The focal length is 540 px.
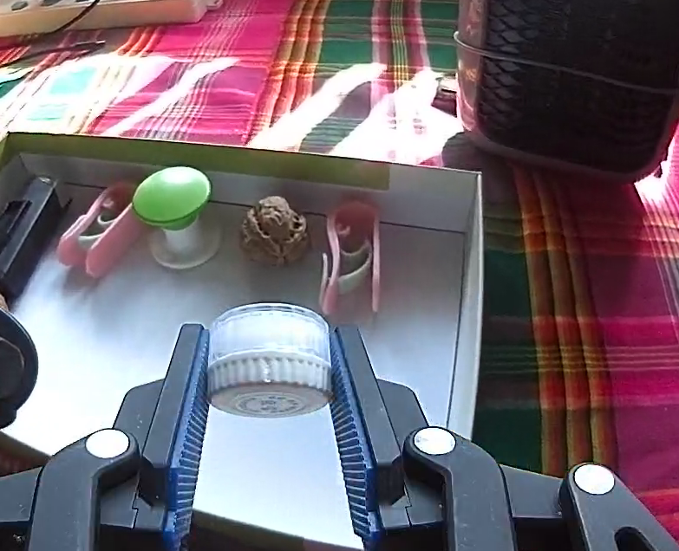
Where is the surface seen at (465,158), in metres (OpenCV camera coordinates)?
(0.065, -0.058, 0.265)

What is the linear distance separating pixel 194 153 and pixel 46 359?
11.0 centimetres

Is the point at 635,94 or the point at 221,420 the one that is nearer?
the point at 221,420

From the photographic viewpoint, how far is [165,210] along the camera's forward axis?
0.201 metres

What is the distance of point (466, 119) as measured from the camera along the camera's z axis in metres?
0.252

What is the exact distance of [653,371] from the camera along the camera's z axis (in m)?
0.187

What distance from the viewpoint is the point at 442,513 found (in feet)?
0.242

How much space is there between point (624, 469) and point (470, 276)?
9.5 centimetres

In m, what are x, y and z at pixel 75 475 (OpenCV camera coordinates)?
(-0.038, 0.031, 0.069)

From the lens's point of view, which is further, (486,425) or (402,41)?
(402,41)

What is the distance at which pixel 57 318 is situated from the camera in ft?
0.669

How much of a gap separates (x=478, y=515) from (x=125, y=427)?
58mm

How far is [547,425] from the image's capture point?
0.177 m

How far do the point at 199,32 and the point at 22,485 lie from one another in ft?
1.231

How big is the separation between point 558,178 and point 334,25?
21.2 centimetres

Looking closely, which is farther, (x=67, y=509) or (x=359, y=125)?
(x=359, y=125)

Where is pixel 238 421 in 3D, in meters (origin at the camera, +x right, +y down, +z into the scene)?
(-0.034, 0.052, 0.180)

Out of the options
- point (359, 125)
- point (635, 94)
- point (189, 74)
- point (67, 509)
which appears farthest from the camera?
point (189, 74)

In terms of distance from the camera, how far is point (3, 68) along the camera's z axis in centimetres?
35.9

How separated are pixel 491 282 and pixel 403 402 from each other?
134 millimetres

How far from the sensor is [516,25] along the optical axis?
0.663 ft

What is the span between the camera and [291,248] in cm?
20.5

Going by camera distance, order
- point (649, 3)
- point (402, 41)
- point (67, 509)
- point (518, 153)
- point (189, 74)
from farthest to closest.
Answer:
point (402, 41) > point (189, 74) > point (518, 153) > point (649, 3) > point (67, 509)
